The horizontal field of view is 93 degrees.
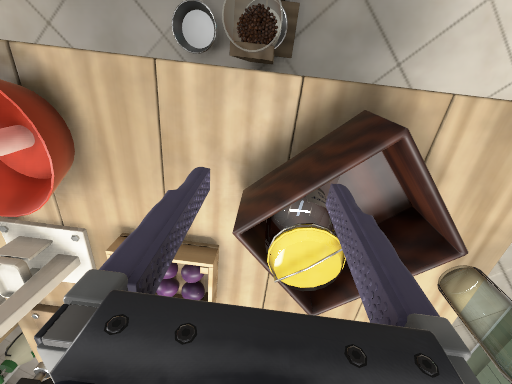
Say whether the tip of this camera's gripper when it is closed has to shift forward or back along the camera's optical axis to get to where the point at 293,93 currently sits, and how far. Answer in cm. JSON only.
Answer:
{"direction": "forward", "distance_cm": 13.8}

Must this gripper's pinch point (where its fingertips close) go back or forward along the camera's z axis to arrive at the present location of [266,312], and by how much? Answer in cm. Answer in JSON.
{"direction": "back", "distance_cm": 10.8}

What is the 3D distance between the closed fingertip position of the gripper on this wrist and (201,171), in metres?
0.046

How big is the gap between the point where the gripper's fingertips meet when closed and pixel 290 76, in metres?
0.192

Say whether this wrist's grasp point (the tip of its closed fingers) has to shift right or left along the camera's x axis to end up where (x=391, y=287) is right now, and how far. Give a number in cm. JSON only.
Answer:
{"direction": "right", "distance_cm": 3.9}

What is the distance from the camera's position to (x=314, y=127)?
1.060 feet

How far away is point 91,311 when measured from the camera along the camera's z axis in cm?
6.4

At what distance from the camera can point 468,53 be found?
941 millimetres

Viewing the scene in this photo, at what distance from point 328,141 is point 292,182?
0.250 feet

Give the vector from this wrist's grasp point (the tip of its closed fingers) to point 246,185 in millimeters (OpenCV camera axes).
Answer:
(-23, -6, 200)

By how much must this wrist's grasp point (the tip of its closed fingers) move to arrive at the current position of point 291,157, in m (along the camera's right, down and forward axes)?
(0.041, -0.045, 0.176)

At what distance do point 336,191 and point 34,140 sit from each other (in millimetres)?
426

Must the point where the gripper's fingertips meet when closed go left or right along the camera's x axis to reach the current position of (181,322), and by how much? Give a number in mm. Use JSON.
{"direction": "left", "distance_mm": 26}

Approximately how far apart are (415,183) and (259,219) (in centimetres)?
17.4

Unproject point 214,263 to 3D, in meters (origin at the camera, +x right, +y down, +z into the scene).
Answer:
(-0.067, 0.115, 0.392)

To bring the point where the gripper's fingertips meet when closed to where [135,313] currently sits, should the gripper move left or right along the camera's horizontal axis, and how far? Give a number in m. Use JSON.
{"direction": "left", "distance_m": 0.036}

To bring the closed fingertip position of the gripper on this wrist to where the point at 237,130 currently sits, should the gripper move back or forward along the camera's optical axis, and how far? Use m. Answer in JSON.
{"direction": "forward", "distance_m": 0.164}

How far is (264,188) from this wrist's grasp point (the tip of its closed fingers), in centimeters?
14.9

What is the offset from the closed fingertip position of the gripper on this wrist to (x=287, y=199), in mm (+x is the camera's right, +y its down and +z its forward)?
(24, 11, 84)

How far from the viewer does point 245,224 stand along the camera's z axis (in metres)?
0.269
